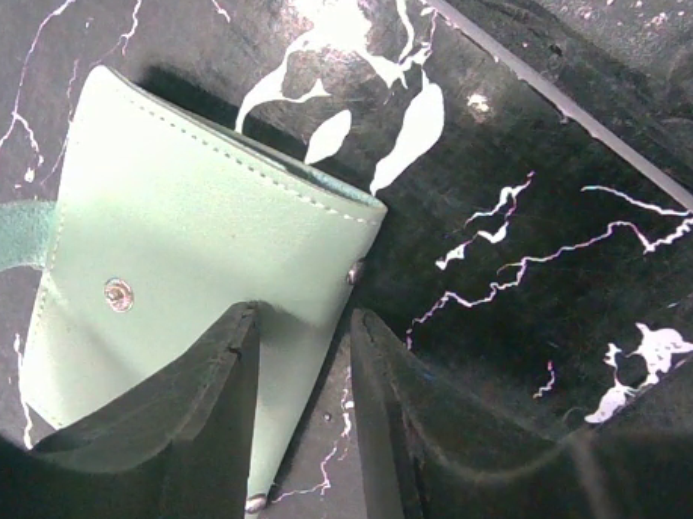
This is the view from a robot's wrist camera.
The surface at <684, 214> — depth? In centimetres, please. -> 12.0 cm.
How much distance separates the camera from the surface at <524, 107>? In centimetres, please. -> 12.5 cm.
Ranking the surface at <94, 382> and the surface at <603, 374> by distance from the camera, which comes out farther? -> The surface at <94, 382>.
